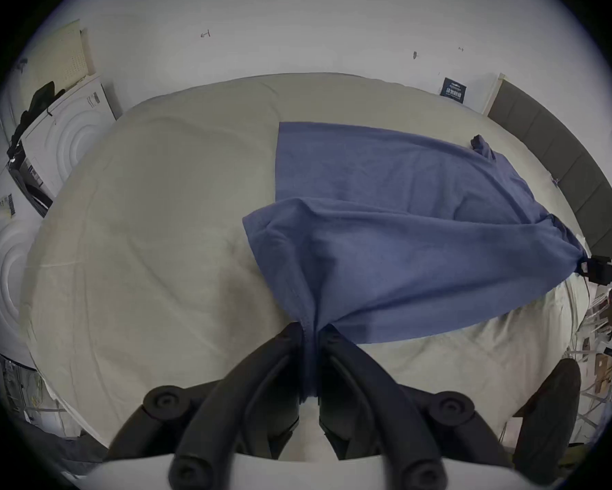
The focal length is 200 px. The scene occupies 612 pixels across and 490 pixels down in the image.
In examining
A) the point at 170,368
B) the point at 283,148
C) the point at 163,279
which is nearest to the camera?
the point at 170,368

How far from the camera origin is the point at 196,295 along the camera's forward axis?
0.530ft

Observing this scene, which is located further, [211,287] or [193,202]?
[193,202]

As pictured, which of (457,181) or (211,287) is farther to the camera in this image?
(457,181)

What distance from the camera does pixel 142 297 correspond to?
0.158m

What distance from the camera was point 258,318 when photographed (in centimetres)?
15.5

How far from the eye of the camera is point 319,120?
0.322 meters

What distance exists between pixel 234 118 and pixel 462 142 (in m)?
0.544

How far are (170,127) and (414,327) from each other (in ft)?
1.892

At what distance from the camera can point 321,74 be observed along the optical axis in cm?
62.0

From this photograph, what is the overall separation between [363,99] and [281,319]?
55.8cm

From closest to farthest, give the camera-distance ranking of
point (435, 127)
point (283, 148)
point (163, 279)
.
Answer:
1. point (163, 279)
2. point (283, 148)
3. point (435, 127)

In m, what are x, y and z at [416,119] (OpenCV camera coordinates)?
(0.279, -0.319, 0.377)

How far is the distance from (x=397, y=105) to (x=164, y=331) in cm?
68.3

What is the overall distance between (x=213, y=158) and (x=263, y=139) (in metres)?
0.084

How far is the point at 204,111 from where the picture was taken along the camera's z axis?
1.217 feet

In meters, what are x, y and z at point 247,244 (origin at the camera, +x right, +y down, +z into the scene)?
(-0.057, -0.001, 0.185)

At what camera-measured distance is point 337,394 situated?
65 millimetres

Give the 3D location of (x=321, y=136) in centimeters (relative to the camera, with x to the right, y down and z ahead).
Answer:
(2.3, -16.9, 27.2)

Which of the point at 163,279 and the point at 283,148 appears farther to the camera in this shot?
the point at 283,148

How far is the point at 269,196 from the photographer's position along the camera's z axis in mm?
215

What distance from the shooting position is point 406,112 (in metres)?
0.396

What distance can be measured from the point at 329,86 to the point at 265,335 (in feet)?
2.239
